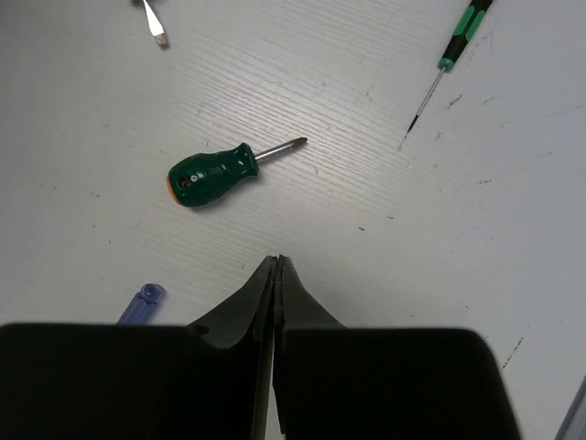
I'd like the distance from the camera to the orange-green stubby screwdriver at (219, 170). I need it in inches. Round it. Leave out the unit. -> 9
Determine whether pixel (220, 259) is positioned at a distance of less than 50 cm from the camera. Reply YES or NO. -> YES
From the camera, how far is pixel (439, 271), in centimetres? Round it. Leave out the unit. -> 26
